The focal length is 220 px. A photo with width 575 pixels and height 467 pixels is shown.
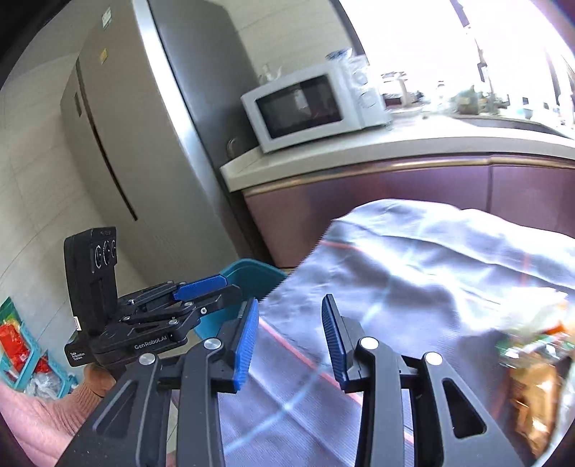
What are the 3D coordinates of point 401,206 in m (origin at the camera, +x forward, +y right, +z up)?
(0.323, 0.183, 0.070)

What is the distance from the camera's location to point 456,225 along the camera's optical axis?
0.236 meters

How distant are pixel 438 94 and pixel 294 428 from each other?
3.834 feet

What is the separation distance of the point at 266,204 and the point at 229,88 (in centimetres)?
51.8

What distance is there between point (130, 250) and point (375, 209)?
1.245 metres

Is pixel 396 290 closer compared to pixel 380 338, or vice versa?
pixel 380 338

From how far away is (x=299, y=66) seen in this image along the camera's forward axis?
30.50 inches

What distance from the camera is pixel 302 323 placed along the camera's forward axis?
0.230 meters

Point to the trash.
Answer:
[532,359]

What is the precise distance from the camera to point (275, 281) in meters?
0.435

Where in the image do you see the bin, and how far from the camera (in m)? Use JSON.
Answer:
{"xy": [252, 277], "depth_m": 0.490}

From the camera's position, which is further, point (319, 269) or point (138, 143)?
point (138, 143)

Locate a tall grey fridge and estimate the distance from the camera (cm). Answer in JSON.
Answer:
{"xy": [144, 144], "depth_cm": 53.8}

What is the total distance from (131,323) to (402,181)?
566 mm

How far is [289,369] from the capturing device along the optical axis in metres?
0.190

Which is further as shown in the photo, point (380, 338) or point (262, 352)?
point (262, 352)

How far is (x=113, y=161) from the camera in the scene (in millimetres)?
631

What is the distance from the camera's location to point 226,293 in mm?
191

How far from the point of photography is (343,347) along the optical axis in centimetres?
7.8

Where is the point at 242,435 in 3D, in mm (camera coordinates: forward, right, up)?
(144, -42, -170)
